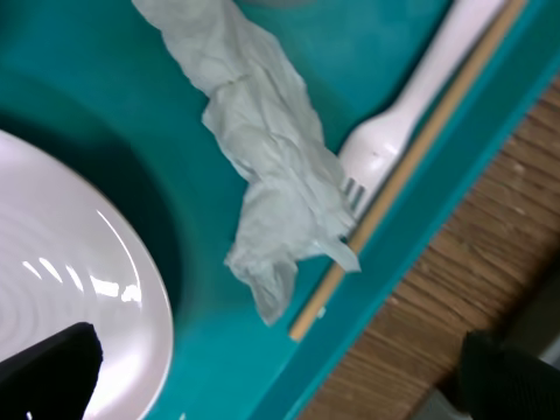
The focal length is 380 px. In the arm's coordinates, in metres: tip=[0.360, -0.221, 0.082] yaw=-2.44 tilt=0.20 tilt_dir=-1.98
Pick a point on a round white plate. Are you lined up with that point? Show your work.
Round white plate: pixel (29, 263)
Going straight down, the gripper lands at: (251, 239)
Gap right in the picture ~ -0.095 m
Gap up in the picture ~ -0.017 m
Picture right, in the arm's axes = (cos(yaw), sin(yaw)) = (cos(-2.44), sin(-2.44)) = (-0.764, -0.645)
Picture up, in the arm's axes = (-sin(yaw), cos(yaw)) = (0.645, -0.764)
Move = gap right * picture right + gap up * picture up = -0.095 * (-0.764, -0.645) + (-0.017) * (0.645, -0.764) = (0.062, 0.074) m
Target = tip + move = (0.360, -0.221) + (0.062, 0.074) = (0.422, -0.147) m
Length of the move = sqrt(0.062**2 + 0.074**2) = 0.097 m
Lined up (within 0.02 m)? 0.097 >= 0.02, so no
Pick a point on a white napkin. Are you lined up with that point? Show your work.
White napkin: pixel (260, 117)
Going straight down, the gripper lands at: (251, 239)
Gap right in the picture ~ 0.004 m
Gap up in the picture ~ 0.049 m
Picture right, in the arm's axes = (cos(yaw), sin(yaw)) = (cos(-2.44), sin(-2.44)) = (-0.764, -0.645)
Picture up, in the arm's axes = (-sin(yaw), cos(yaw)) = (0.645, -0.764)
Move = gap right * picture right + gap up * picture up = 0.004 * (-0.764, -0.645) + 0.049 * (0.645, -0.764) = (0.029, -0.040) m
Target = tip + move = (0.360, -0.221) + (0.029, -0.040) = (0.389, -0.261) m
Length of the move = sqrt(0.029**2 + (-0.040)**2) = 0.049 m
Lined up (within 0.02 m)? 0.049 >= 0.02, so no
